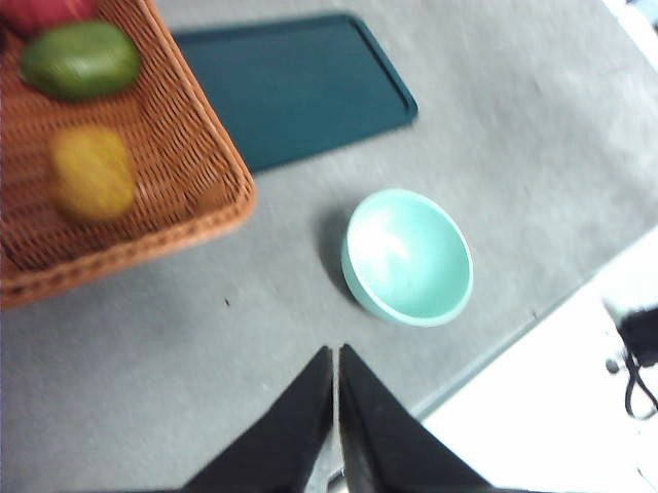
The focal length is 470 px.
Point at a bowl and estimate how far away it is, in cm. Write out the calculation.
Pixel: (408, 258)
Edges: (343, 235), (473, 281)
Apparent span = √((473 - 343)² + (281 - 235)²) = 138 px
Real span ≈ 12.3 cm
Distance from the camera = focal length × real span / apparent span = 470 × 12.3 / 138 = 41.9 cm
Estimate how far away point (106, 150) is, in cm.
31.5
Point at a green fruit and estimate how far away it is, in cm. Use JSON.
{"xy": [81, 61], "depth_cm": 33.6}
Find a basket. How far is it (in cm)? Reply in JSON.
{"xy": [124, 196], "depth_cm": 31.6}
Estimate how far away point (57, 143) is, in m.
0.305
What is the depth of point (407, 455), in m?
0.074
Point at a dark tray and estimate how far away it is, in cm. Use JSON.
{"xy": [293, 86], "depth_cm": 47.9}
